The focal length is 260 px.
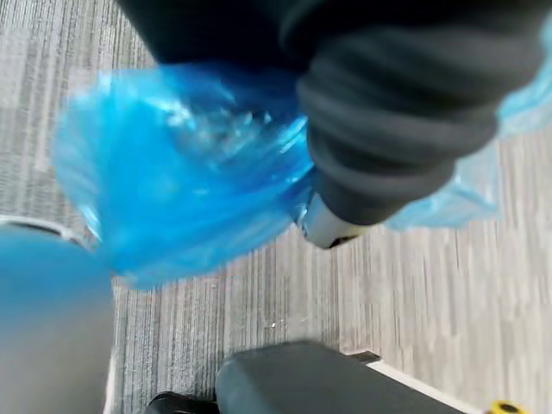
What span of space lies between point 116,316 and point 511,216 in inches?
58.65

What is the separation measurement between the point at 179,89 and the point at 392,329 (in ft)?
2.739

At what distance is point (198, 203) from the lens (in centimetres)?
12.8

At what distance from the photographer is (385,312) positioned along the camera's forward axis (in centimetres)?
75.1

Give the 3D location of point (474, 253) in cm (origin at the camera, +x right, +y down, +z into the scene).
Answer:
(73.1, 14.9, 99.3)

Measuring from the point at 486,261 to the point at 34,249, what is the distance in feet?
4.279

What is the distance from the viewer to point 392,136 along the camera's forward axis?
0.206 ft

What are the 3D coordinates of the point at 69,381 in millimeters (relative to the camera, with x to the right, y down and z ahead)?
(-106, 83, 128)

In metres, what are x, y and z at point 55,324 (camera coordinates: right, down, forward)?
(-0.111, 0.054, 0.126)

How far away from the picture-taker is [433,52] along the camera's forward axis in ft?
0.160

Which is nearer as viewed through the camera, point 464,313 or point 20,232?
point 20,232

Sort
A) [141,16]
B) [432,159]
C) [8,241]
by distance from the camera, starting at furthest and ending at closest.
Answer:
[8,241], [141,16], [432,159]

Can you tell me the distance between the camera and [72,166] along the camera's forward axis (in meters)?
0.135

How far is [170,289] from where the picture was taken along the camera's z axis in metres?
0.493

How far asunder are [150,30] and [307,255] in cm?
57.7

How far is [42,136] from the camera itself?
1.379ft

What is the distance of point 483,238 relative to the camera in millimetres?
1028

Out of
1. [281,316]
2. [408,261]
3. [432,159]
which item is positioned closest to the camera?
[432,159]

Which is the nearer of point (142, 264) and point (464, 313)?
point (142, 264)

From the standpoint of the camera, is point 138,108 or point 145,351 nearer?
point 138,108

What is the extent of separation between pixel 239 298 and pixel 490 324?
1.032m

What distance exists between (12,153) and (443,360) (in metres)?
1.198

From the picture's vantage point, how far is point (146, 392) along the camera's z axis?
46.2 cm
